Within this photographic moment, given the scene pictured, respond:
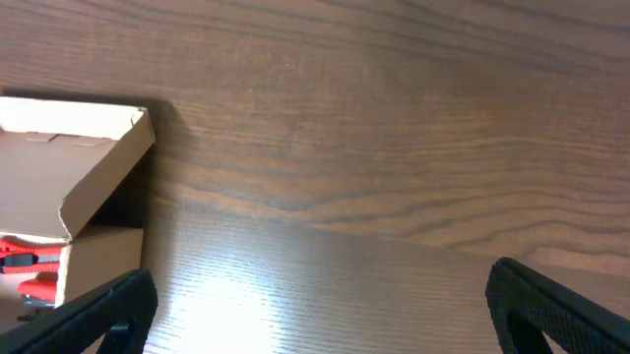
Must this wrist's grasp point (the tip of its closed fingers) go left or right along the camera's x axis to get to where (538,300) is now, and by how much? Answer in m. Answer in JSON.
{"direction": "right", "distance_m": 0.051}

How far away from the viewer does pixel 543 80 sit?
32.3 centimetres

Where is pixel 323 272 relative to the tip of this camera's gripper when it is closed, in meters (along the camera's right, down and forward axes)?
(0.012, 0.066, 0.236)

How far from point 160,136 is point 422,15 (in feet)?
1.024

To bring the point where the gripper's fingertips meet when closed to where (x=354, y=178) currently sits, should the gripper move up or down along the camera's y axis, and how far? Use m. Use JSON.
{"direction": "up", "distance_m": 0.032}

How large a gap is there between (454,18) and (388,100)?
112mm

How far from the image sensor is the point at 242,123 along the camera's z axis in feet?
1.134

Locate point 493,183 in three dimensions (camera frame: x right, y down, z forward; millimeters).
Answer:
(184, 8, 322)

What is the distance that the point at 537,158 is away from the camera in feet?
1.048

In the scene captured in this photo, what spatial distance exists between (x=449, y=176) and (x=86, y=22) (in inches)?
17.38

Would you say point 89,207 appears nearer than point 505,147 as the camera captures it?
Yes

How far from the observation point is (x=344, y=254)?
330 mm

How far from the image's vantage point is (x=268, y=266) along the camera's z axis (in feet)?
1.102

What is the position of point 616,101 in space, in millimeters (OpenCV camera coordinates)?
(305, -74, 317)

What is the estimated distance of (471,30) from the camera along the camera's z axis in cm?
33.2

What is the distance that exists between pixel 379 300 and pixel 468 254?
0.101 metres

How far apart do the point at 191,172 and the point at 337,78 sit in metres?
0.188

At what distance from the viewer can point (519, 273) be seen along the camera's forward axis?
78mm

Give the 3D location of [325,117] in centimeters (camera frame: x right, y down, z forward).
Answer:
(1.4, -6.2, 33.9)

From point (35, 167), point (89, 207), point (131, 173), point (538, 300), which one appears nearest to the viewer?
point (538, 300)

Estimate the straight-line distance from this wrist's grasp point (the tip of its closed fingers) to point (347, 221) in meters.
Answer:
0.240

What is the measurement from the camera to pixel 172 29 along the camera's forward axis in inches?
14.05

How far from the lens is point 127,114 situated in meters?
0.328

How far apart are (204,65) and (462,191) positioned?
1.005ft

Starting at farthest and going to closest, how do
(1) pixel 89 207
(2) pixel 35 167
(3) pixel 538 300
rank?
(2) pixel 35 167 → (1) pixel 89 207 → (3) pixel 538 300

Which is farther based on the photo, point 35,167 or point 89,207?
point 35,167

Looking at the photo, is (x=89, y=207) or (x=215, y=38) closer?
(x=89, y=207)
